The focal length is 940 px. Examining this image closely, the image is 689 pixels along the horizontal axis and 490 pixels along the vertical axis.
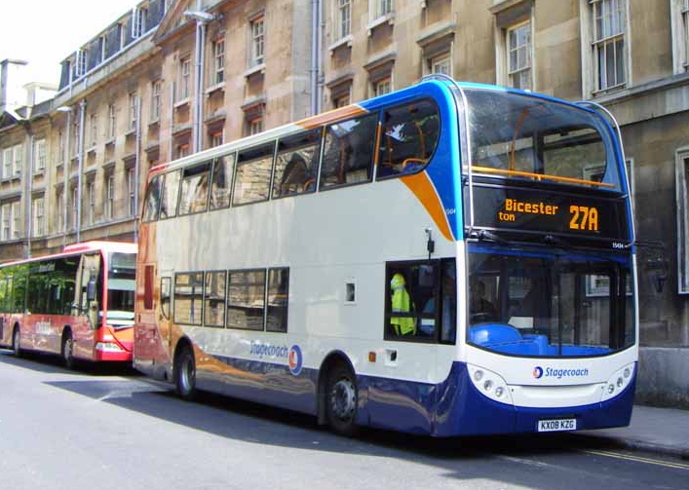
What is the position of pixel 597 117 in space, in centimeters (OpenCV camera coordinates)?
(310, -156, 1149)

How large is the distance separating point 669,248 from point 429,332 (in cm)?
660

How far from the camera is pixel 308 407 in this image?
12583 mm

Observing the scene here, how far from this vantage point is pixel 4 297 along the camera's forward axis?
31519 mm

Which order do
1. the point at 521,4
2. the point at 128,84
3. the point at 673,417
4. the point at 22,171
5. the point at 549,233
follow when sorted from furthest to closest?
1. the point at 22,171
2. the point at 128,84
3. the point at 521,4
4. the point at 673,417
5. the point at 549,233

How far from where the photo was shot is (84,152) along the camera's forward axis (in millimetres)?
43888

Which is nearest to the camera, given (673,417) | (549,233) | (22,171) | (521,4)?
(549,233)

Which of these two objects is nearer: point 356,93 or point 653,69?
point 653,69

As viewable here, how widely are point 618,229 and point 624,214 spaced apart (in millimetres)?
226

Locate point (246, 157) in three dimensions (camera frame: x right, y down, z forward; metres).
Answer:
(-1.56, -1.39, 14.83)

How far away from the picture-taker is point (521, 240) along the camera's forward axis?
1019 centimetres

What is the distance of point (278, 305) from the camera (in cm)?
1356

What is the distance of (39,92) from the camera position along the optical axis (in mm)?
56337

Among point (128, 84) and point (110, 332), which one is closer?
point (110, 332)

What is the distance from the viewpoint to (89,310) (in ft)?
74.1

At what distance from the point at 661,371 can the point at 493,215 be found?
649 cm

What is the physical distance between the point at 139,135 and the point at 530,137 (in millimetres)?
29367

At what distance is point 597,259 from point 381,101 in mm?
3224

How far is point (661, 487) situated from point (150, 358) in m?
11.7

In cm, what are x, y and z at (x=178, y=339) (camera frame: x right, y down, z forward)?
(-297, 170, 1683)

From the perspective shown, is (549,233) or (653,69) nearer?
(549,233)

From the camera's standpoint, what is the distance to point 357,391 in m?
11.5

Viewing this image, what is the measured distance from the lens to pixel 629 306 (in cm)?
1093
